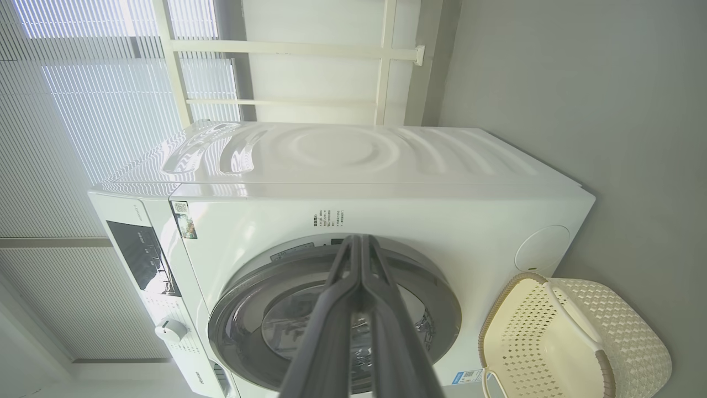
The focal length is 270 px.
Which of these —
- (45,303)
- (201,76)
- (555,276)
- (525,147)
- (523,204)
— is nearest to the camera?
(523,204)

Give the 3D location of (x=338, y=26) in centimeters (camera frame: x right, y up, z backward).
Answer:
(-4.7, 81.6, -111.9)

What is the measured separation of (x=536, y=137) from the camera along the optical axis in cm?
61.5

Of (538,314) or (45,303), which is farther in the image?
(45,303)

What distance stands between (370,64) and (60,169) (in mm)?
1677

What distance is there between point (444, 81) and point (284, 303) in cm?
104.2

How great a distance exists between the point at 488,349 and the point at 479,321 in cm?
6.9

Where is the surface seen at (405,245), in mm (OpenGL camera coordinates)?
(94, -42, -459)

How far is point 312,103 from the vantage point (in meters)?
1.278

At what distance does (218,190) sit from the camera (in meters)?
0.409

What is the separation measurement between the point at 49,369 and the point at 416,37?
332.5cm

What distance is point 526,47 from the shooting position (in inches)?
25.06

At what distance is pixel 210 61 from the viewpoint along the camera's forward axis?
3.830 ft

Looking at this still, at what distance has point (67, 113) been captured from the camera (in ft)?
4.047

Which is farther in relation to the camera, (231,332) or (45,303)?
(45,303)

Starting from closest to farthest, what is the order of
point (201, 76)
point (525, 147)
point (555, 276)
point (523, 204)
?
point (523, 204)
point (555, 276)
point (525, 147)
point (201, 76)

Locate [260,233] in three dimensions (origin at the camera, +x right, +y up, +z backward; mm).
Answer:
(-141, -20, -427)

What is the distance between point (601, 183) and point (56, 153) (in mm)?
2149

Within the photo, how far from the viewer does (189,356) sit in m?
0.599

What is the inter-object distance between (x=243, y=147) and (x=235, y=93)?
85.3 cm

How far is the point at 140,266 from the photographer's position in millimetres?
460

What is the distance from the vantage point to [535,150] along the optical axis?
24.33 inches
